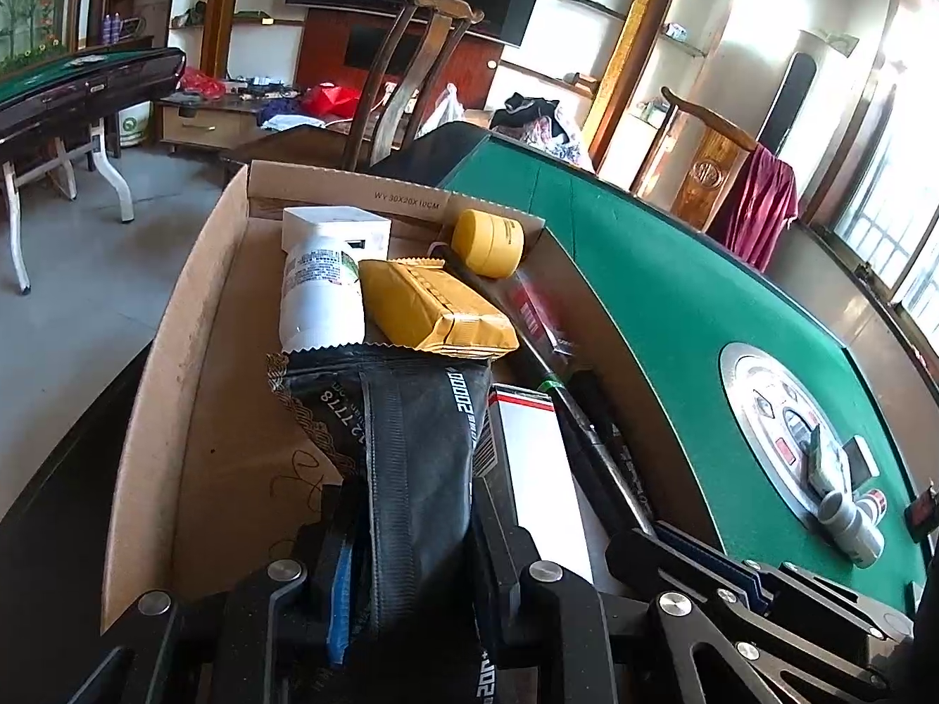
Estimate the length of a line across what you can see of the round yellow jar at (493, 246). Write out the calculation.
Actual size ≈ 4.4 cm
Edge pixels: (451, 235), (522, 255)
Apparent size = √((522 − 451)² + (255 − 235)²) = 74 px
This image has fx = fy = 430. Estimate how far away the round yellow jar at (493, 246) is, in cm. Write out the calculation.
Depth = focal length × actual size ÷ apparent size = 430 × 4.4 ÷ 74 = 25.6 cm
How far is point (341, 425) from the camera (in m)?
0.12
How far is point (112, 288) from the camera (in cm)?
122.3
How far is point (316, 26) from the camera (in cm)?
170.7
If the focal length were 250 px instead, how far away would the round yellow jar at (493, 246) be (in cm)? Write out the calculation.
Depth = focal length × actual size ÷ apparent size = 250 × 4.4 ÷ 74 = 14.9 cm
